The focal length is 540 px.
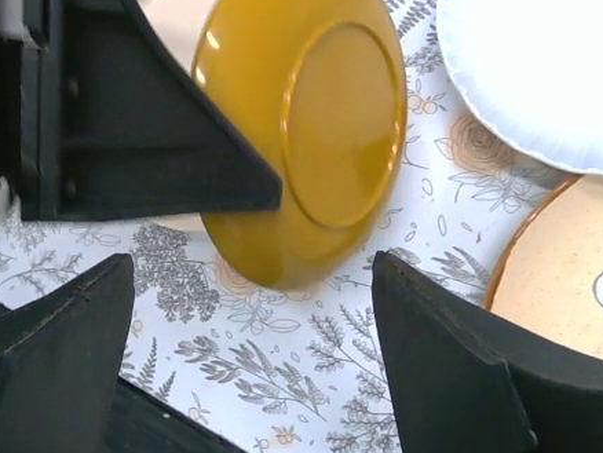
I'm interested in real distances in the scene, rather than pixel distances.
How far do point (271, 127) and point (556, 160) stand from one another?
162mm

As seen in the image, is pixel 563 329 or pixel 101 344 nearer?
pixel 101 344

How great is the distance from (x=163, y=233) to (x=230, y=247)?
197 millimetres

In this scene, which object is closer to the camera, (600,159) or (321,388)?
(600,159)

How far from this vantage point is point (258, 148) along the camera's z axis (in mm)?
190

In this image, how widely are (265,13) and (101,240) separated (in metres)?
0.264

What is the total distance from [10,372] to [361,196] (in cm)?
18.8

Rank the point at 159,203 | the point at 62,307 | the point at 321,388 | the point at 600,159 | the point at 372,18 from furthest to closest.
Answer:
the point at 321,388, the point at 600,159, the point at 372,18, the point at 159,203, the point at 62,307

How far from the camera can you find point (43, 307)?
99 millimetres

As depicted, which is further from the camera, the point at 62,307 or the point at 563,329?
the point at 563,329

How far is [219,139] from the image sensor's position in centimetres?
17.6

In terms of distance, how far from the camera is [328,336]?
341 mm

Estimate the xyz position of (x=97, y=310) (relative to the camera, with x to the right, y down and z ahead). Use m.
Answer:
(-0.044, 0.018, 0.114)

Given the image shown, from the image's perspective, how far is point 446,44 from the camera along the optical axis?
0.984 ft

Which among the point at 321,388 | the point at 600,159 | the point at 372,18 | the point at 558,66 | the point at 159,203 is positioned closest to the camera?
the point at 159,203

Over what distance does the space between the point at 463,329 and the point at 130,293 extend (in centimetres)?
8.9

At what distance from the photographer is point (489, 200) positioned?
32.1 cm

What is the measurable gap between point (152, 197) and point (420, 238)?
199 millimetres

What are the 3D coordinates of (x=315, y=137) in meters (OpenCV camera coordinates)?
(0.005, -0.036, 0.214)

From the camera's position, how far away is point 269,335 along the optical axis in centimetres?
35.2

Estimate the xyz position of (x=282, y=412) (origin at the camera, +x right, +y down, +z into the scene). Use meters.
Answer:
(-0.012, 0.116, 0.344)

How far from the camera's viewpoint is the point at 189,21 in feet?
1.278

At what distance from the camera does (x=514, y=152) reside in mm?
320
